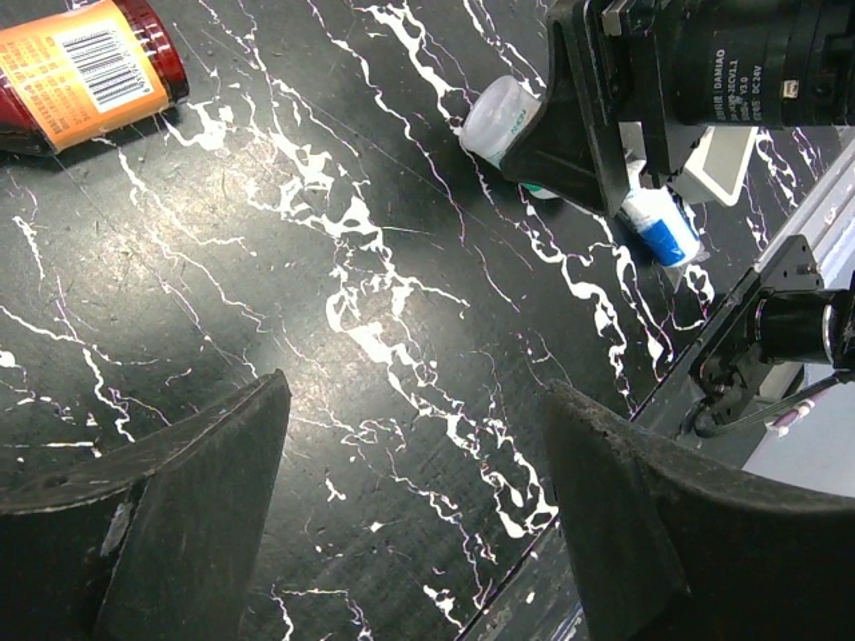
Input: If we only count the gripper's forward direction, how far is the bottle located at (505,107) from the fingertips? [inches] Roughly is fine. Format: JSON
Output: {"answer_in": 8}
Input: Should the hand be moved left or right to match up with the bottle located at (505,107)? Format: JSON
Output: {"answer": "right"}
